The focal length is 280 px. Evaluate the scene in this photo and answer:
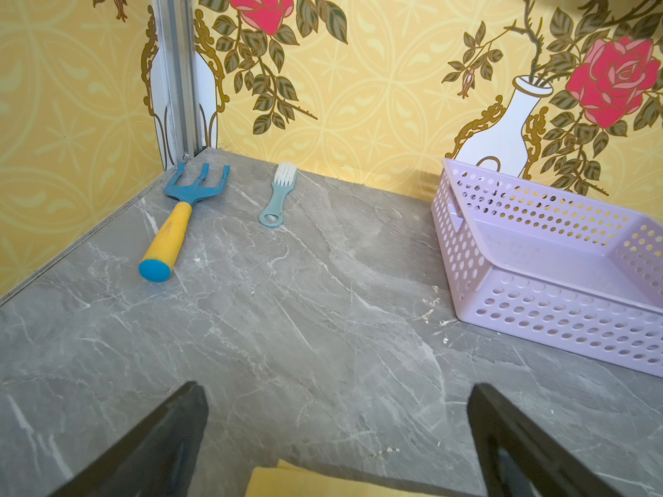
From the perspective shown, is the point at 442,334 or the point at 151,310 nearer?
the point at 151,310

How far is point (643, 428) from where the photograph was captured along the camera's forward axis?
24.3 cm

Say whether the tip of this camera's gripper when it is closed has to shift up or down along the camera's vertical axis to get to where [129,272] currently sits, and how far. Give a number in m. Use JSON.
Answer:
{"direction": "up", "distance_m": 0.028}

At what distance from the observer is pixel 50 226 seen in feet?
0.97

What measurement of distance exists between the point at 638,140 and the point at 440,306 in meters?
0.48

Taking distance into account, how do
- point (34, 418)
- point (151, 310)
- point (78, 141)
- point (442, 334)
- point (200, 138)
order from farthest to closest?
1. point (200, 138)
2. point (78, 141)
3. point (442, 334)
4. point (151, 310)
5. point (34, 418)

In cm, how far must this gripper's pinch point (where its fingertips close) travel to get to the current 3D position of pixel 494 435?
4.9

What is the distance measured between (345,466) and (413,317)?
144 mm

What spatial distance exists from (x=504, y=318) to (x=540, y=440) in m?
0.24

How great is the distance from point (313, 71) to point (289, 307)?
36.0cm

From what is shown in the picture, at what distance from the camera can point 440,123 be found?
46.5 centimetres

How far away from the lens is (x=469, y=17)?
1.266 ft

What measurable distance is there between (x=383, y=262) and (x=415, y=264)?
0.04 meters

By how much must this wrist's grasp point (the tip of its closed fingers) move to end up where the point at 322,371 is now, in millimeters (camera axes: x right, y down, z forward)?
(-8, 44, 129)

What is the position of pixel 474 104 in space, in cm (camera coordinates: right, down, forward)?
(23.3, -21.9, 44.6)

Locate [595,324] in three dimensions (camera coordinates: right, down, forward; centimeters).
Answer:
(24.9, 6.7, 26.2)

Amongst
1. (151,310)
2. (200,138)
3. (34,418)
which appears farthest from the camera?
(200,138)

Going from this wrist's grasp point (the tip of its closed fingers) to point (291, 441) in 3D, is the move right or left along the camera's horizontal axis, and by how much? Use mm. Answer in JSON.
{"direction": "left", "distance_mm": 27}

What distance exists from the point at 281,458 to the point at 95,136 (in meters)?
0.38

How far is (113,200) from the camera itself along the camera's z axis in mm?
375

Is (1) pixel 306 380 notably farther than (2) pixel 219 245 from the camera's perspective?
No

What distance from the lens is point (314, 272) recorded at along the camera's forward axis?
30.7 centimetres

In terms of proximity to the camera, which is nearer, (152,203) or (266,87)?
(152,203)

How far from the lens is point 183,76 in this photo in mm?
428

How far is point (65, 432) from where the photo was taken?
0.17m

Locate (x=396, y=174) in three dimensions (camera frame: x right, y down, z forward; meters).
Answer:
(0.123, -0.131, 0.518)

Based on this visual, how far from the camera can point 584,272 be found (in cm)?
41.1
